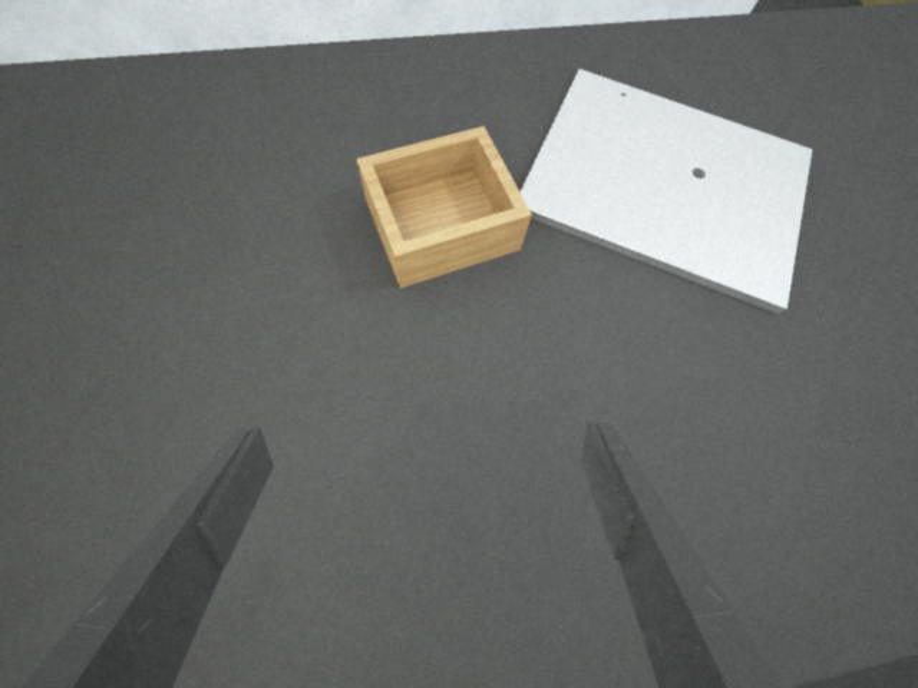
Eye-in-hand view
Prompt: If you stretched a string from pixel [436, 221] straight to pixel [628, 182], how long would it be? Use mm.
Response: 155

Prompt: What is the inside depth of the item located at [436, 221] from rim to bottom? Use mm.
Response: 32

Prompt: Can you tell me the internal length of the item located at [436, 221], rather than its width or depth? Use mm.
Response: 77

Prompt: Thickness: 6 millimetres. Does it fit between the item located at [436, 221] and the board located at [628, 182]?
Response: yes

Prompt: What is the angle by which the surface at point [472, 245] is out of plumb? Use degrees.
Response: 0

